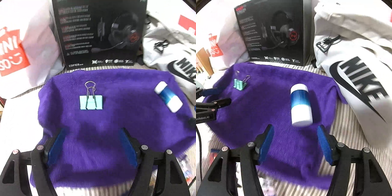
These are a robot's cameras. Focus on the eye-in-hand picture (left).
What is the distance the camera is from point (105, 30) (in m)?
0.17

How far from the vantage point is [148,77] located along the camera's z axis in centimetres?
21.0

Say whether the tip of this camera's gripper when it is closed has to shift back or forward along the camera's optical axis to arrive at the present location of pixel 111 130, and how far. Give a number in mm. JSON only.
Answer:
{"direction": "forward", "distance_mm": 26}

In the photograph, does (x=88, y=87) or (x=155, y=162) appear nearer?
(x=155, y=162)

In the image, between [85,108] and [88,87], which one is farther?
[88,87]

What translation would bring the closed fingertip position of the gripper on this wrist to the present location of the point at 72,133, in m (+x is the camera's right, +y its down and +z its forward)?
(-0.036, 0.018, 0.021)

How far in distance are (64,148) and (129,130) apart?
11.9 cm

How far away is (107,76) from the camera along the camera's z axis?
0.20m

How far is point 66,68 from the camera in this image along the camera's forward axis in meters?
0.25

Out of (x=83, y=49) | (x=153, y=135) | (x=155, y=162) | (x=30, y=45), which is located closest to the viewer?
(x=155, y=162)

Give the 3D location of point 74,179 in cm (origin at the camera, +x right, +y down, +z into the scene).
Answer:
(-3.5, 13.0, 10.2)

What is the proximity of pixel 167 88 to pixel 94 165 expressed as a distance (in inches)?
8.77

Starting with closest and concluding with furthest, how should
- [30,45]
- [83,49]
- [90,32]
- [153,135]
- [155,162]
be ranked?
[155,162]
[30,45]
[153,135]
[90,32]
[83,49]

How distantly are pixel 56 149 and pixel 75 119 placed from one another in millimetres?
94

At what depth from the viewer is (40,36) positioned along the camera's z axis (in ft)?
0.40

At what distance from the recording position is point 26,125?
156mm

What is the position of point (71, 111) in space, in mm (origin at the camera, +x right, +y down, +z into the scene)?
(-51, 27, 172)

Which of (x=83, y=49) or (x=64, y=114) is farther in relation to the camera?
(x=83, y=49)

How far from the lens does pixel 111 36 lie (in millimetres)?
186

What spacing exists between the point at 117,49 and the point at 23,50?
0.22 m

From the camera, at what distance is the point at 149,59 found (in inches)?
9.35

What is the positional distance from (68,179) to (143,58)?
369mm

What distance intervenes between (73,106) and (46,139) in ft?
0.28

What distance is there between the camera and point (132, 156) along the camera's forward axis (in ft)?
0.21

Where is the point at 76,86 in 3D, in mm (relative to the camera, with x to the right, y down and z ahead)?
(-46, -24, 195)

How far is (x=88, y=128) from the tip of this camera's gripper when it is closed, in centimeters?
3.0

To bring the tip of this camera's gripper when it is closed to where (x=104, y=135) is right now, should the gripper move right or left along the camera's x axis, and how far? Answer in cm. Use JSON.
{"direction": "right", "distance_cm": 2.0}
